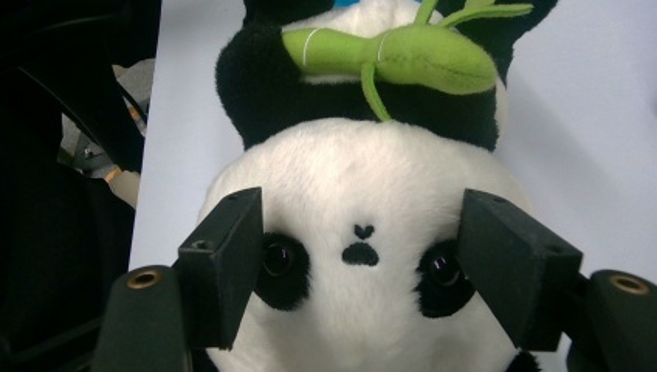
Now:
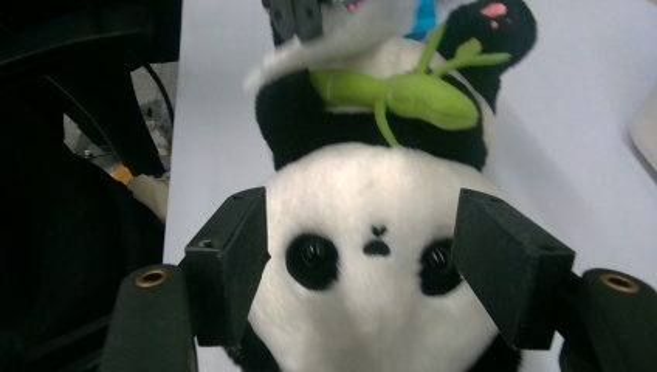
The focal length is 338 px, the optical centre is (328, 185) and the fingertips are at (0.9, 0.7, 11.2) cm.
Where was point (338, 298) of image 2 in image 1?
[308, 321]
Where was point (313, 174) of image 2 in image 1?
[280, 157]
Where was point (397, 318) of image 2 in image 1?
[386, 349]
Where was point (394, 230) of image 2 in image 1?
[383, 229]
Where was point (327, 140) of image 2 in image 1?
[303, 116]
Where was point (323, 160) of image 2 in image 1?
[294, 139]
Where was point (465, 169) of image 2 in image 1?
[475, 151]
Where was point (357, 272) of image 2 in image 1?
[333, 286]
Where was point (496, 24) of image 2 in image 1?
out of view
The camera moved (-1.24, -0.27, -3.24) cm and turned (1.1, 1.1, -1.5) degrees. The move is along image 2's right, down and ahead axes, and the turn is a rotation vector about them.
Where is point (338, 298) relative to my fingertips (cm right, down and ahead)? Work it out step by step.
Same point in image 1: (308, 321)
Lens distortion: small
Without the rotation = (308, 321) rotated by (-1.1, -1.1, 1.5) degrees = (298, 328)
Disparity in x = 298 - 338 = -40 px
Pixels from centre = 298 - 328 = -30 px
Depth = (focal length * move right - pixels from centre * move ahead) / disparity = (338 * (-1.24) - (-30) * (-3.24)) / (-40) = (-419.12 - 97.2) / (-40) = -516.32 / (-40) = 12.9 cm
Right of the camera = (x - centre x) * depth / focal length = (338 - 328) * 12.9 / 338 = 0.4 cm
Down from the camera = (y - centre y) * depth / focal length = (298 - 185) * 12.9 / 338 = 4.3 cm
Offset = (right, down, depth) - fingertips = (0.4, 4.3, 12.9) - (0.9, 0.7, 11.2) = (-0.5, 3.6, 1.7) cm
Is that point where the fingertips would close? no
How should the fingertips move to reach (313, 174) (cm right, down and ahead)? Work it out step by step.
Same point in image 1: (280, 157)
Lens distortion: small
Without the rotation = (280, 157) rotated by (-1.1, -1.1, 1.5) degrees = (274, 162)
Disparity in x = 274 - 313 = -39 px
Pixels from centre = 274 - 328 = -54 px
Depth = (focal length * move right - pixels from centre * move ahead) / disparity = (338 * (-1.24) - (-54) * (-3.24)) / (-39) = (-419.12 - 174.96) / (-39) = -594.08 / (-39) = 15.2 cm
Right of the camera = (x - centre x) * depth / focal length = (313 - 328) * 15.2 / 338 = -0.7 cm
Down from the camera = (y - centre y) * depth / focal length = (174 - 185) * 15.2 / 338 = -0.5 cm
Offset = (right, down, depth) - fingertips = (-0.7, -0.5, 15.2) - (0.9, 0.7, 11.2) = (-1.6, -1.2, 4.0) cm
Is that point where the fingertips would close? no
